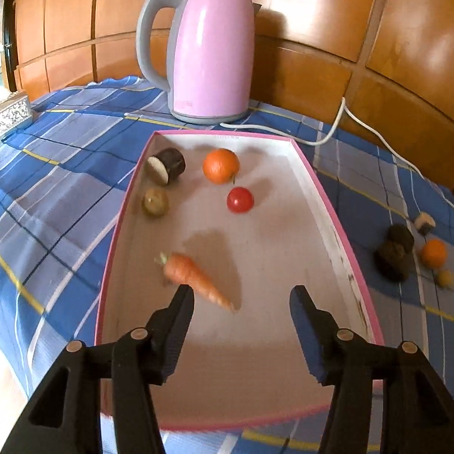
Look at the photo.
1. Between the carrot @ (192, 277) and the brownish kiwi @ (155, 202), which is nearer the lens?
That would be the carrot.
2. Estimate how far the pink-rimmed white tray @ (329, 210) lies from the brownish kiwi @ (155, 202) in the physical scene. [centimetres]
Roughly 16.4 centimetres in a straight line.
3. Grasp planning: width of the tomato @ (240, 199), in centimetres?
That'd be about 2.6 centimetres.
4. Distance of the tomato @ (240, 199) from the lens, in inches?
Roughly 8.4 inches.
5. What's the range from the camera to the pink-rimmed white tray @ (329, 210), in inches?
It's 8.4 inches away.
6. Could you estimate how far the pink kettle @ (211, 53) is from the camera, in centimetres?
Somewhere near 26.3 centimetres.
